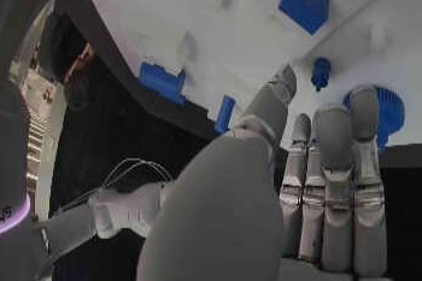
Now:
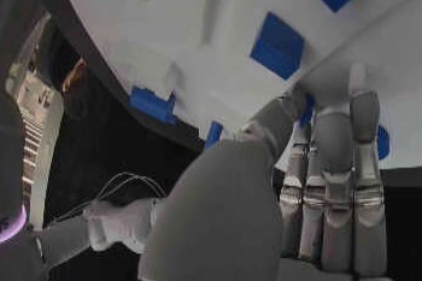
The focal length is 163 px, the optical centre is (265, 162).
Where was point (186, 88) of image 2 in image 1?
[199, 61]
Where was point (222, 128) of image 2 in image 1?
[234, 104]
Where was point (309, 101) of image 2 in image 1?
[326, 67]
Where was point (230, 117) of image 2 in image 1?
[244, 90]
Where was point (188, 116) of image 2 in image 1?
[198, 94]
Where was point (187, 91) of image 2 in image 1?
[200, 64]
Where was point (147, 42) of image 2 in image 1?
[161, 11]
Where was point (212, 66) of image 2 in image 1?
[229, 33]
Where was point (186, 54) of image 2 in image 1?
[202, 22]
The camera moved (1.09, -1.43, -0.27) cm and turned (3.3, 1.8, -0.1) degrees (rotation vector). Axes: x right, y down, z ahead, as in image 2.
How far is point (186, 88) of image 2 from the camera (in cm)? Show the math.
Same point in image 1: (199, 61)
Lens distortion: too large to triangulate
Depth by eye ≈ 17.0 cm
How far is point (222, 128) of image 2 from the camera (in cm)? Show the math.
Same point in image 1: (234, 104)
Lens distortion: too large to triangulate
Depth by eye ≈ 20.1 cm
